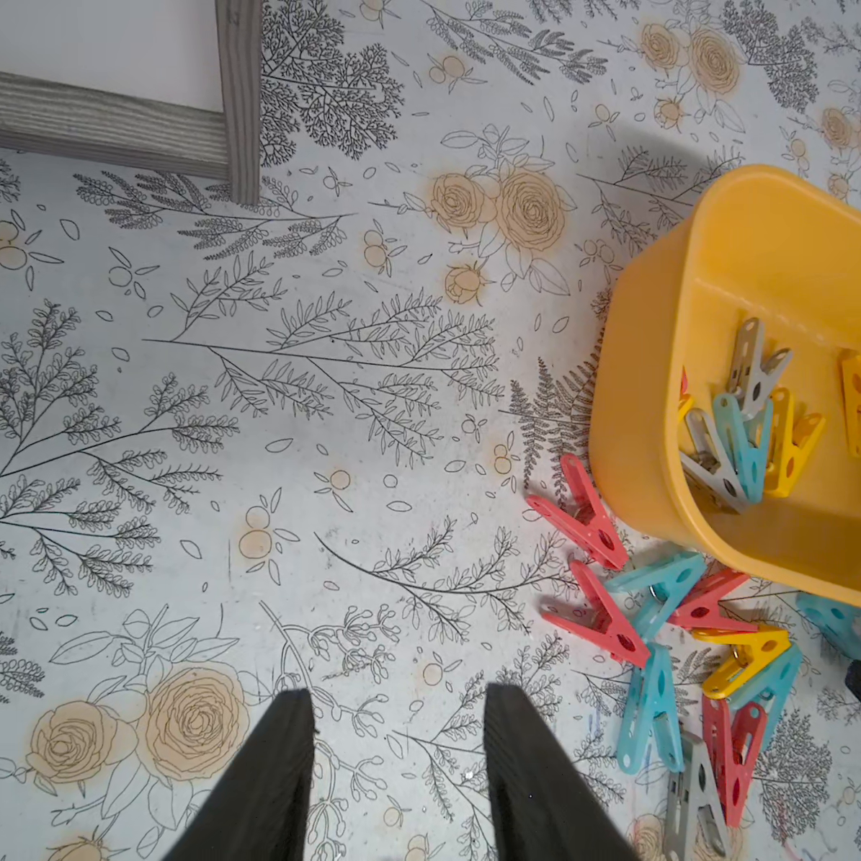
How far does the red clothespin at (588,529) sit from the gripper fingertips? Estimated at 6.3 in.
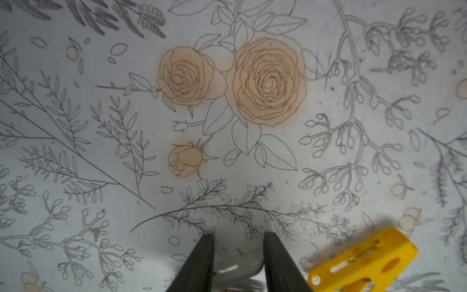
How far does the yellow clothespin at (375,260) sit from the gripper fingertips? Estimated at 2.9 in.
